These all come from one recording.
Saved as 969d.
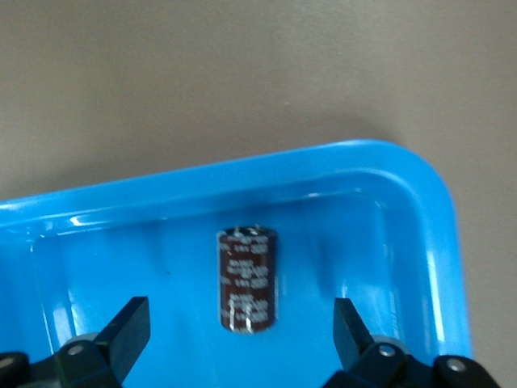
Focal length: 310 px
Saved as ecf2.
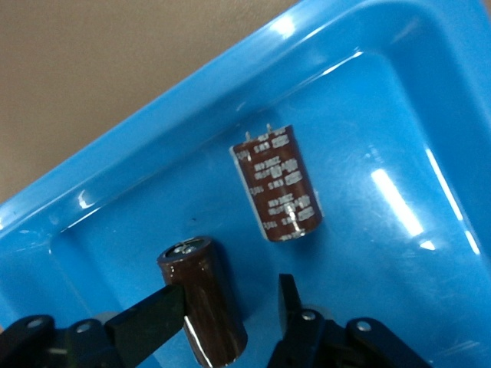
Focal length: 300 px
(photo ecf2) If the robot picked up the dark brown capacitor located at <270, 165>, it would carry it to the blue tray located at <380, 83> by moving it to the right in the frame.
